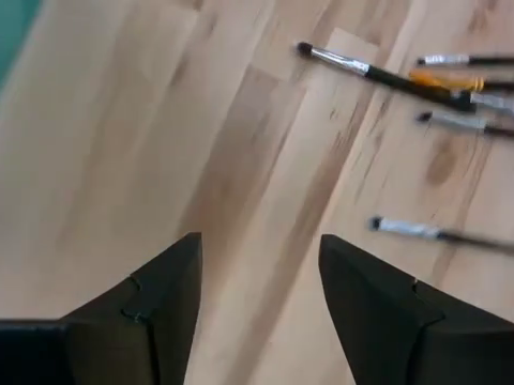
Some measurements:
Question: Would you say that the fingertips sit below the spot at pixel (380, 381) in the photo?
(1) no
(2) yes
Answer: (1) no

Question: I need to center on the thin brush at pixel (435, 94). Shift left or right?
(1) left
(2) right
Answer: (2) right

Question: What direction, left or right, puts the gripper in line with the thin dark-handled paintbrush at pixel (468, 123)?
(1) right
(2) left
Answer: (1) right

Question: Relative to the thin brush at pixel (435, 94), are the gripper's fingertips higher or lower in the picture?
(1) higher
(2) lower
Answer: (2) lower

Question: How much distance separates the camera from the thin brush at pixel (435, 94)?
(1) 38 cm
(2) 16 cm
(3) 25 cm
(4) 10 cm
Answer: (3) 25 cm

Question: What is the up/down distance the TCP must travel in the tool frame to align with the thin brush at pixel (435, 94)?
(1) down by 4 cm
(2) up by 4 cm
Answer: (2) up by 4 cm

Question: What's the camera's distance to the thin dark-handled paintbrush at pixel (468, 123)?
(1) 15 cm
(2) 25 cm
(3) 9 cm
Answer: (2) 25 cm

